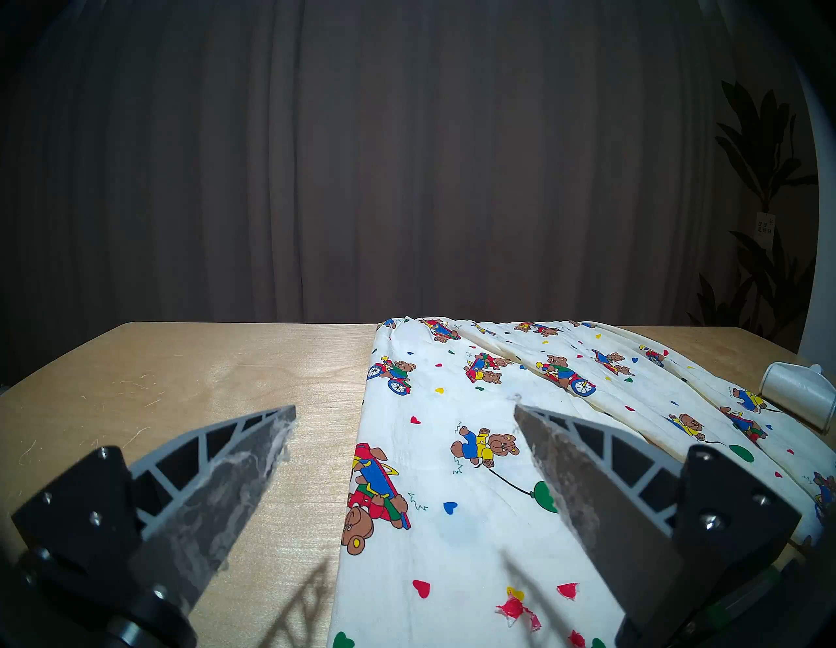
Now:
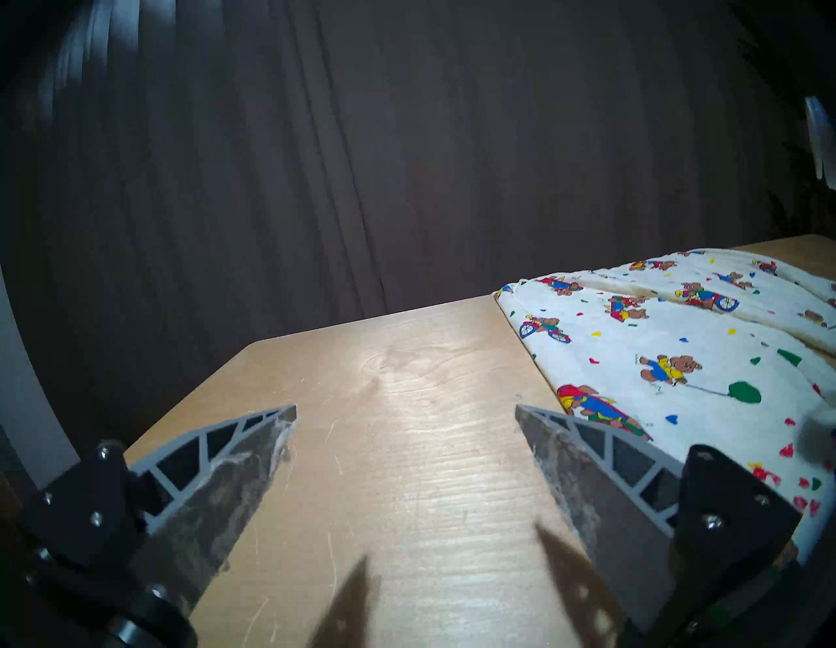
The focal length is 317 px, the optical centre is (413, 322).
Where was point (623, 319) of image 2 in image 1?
[475, 380]
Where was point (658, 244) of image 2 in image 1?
[574, 304]
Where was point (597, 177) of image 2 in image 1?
[530, 232]
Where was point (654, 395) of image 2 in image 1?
[450, 474]
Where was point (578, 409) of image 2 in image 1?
[355, 474]
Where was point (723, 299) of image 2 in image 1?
[580, 382]
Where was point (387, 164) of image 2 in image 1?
[333, 170]
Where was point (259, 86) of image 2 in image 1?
[226, 60]
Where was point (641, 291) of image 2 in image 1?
[508, 354]
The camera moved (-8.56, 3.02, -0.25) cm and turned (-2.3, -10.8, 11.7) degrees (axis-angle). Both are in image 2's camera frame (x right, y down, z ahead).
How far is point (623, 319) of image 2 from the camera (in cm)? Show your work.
Same point in image 1: (475, 380)
Lens distortion: too large to triangulate
Depth by eye ≈ 31.6 cm
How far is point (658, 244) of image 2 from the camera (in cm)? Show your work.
Same point in image 1: (574, 304)
Lens distortion: too large to triangulate
Depth by eye ≈ 102.2 cm
